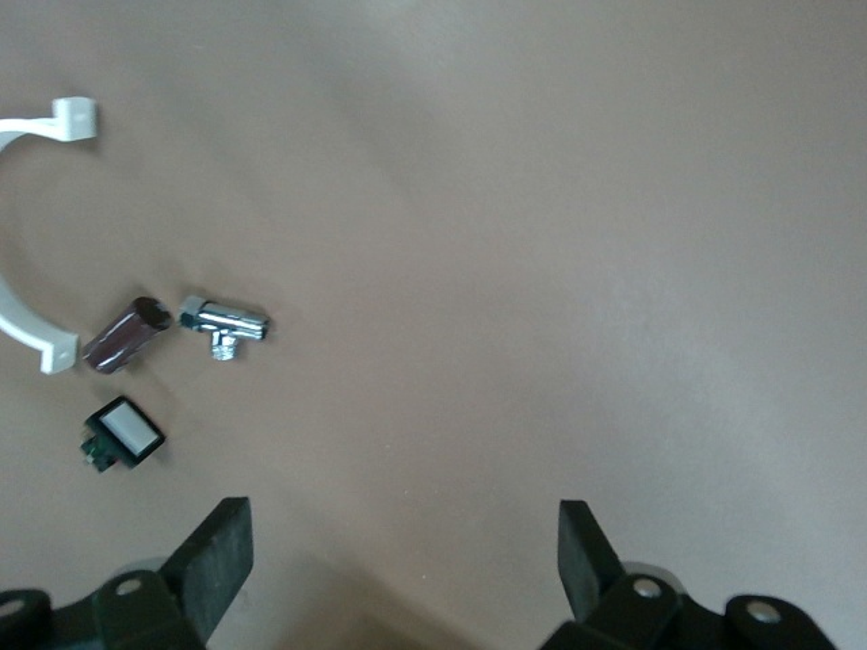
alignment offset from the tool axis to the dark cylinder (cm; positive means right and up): -20, 5
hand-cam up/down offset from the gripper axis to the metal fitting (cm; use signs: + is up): 5
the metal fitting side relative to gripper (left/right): left
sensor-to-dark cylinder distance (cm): 37
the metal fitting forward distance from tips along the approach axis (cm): 21
